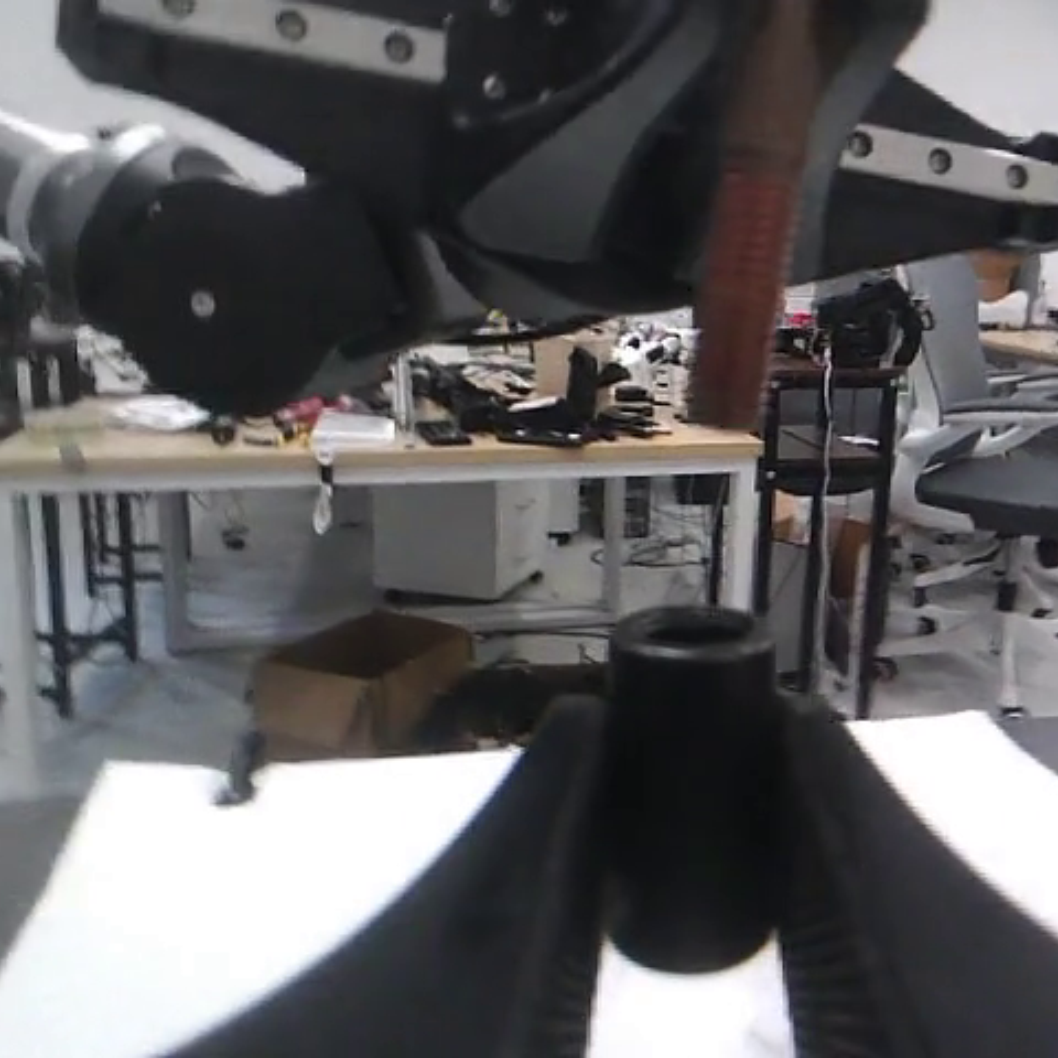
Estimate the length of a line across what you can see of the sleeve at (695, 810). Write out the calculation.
True size ≈ 3.5 cm
Opposite edges: (695, 607), (695, 973)
Size in pixels = 973 − 607 = 366 px
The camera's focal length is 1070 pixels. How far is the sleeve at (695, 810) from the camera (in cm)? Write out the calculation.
Distance from the camera = focal length × true size / size in pixels = 1070 × 3.5 / 366 = 10.2 cm
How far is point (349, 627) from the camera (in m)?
2.329
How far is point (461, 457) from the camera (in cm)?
175.6
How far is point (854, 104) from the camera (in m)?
0.115
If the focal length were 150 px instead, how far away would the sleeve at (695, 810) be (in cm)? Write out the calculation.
Distance from the camera = focal length × true size / size in pixels = 150 × 3.5 / 366 = 1.4 cm
